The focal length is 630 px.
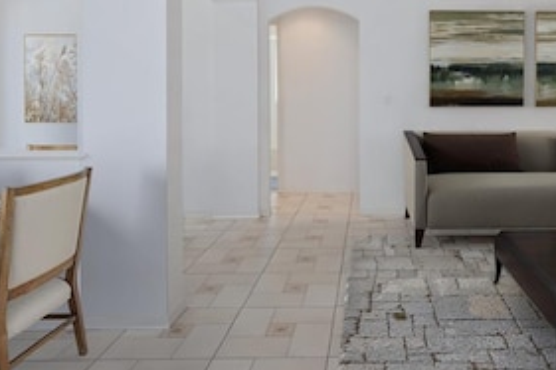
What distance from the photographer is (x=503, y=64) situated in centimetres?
581

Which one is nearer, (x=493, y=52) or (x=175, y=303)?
(x=175, y=303)

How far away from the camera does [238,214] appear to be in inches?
248

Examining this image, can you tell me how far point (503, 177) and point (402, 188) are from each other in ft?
4.10

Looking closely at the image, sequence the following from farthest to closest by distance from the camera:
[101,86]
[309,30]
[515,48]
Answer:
[309,30] → [515,48] → [101,86]

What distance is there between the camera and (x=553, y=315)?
269 cm

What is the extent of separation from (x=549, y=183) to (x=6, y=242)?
12.8 feet

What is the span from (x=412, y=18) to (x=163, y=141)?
3473 millimetres

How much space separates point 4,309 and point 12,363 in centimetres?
23

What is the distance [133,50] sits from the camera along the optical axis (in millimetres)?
3382

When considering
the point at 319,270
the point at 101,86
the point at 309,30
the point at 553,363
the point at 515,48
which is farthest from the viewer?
the point at 309,30

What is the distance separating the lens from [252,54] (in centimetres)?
601

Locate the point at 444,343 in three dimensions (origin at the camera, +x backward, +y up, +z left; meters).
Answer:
(-3.10, -0.76, -0.82)

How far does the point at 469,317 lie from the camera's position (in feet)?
11.1

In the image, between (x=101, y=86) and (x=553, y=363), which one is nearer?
(x=553, y=363)

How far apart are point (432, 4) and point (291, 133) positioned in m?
2.37

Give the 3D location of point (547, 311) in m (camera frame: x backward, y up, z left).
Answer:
(-2.78, -0.57, -1.21)

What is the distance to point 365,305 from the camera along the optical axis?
12.1 feet

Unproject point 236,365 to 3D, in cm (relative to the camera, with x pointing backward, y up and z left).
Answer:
(-305, -80, 16)

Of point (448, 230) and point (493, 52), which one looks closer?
point (448, 230)

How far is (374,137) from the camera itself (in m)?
6.17

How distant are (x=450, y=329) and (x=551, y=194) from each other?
6.77ft

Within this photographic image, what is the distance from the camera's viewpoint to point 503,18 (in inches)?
226
